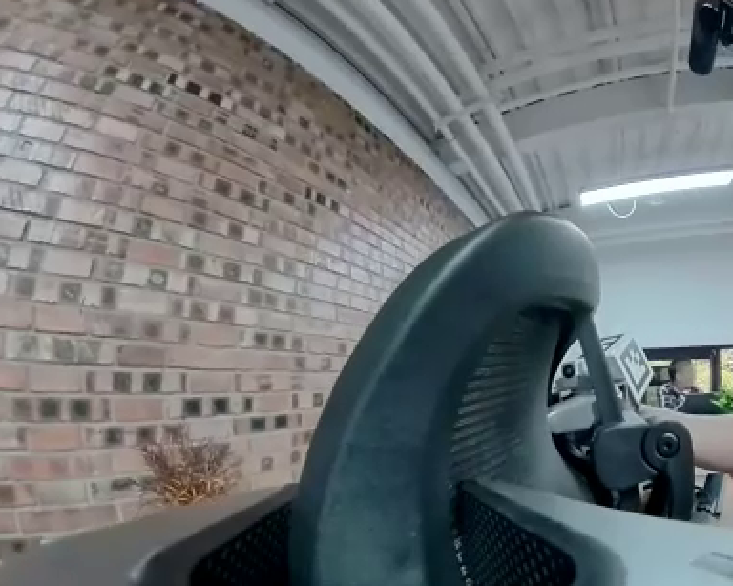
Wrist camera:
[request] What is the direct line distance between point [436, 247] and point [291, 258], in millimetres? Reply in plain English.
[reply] It's about 1078 mm.
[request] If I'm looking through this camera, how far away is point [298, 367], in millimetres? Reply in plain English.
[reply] Somewhere near 882 mm.
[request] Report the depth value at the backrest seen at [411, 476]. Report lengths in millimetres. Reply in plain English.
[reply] That's 63 mm.
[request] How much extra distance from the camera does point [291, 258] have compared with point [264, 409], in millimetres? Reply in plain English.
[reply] Point [291, 258] sits 182 mm further back.
